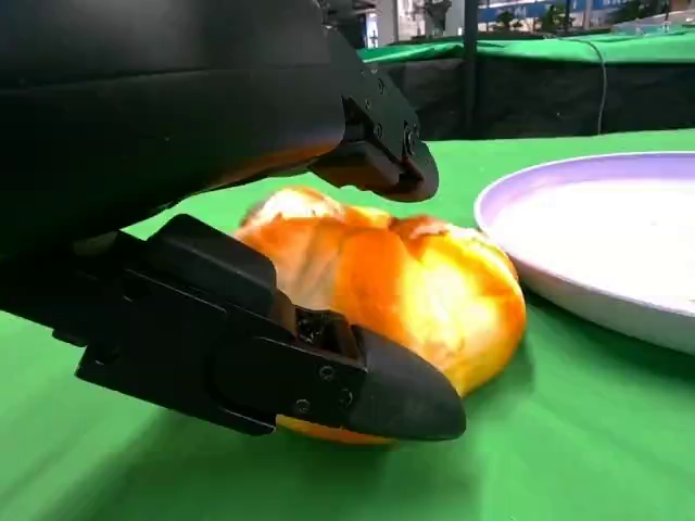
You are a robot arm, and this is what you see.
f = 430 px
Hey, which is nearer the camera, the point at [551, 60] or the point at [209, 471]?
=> point at [209, 471]
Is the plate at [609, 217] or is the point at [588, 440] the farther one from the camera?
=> plate at [609, 217]
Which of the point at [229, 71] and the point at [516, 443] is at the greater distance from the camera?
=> point at [516, 443]
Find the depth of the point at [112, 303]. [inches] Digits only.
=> 2.9
